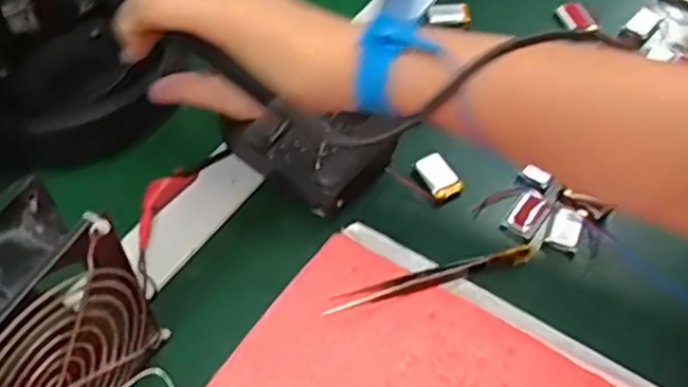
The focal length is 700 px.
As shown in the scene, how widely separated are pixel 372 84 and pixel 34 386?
20.4 cm

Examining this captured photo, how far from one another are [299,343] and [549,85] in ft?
0.583

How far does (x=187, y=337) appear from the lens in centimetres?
38.0

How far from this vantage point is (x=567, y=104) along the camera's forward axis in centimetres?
32.6

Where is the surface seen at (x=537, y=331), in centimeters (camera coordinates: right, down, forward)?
(10.2, 7.3, 36.9)

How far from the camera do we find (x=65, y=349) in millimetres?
284

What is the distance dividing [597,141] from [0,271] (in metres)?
0.261

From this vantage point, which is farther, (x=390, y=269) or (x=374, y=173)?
(x=374, y=173)

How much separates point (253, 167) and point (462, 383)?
0.180 metres

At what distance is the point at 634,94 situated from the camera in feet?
1.032

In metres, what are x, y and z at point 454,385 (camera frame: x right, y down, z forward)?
(0.055, 0.096, 0.349)

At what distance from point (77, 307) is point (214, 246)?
0.131 metres

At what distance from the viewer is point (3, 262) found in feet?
0.882

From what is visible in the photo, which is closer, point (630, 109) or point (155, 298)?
point (630, 109)

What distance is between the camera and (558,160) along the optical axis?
34.0 cm

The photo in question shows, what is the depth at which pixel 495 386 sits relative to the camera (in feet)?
1.142

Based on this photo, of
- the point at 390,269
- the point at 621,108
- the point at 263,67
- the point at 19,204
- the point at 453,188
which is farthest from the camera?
the point at 453,188

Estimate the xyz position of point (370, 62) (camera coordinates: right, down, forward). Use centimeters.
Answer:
(1.3, -6.5, 34.7)

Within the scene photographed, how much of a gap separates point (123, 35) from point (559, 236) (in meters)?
0.262

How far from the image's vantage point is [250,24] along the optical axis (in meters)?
0.348

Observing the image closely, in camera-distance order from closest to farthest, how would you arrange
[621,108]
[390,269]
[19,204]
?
[19,204]
[621,108]
[390,269]

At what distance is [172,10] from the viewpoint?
34.2 cm

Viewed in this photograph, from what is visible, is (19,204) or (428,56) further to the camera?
(428,56)
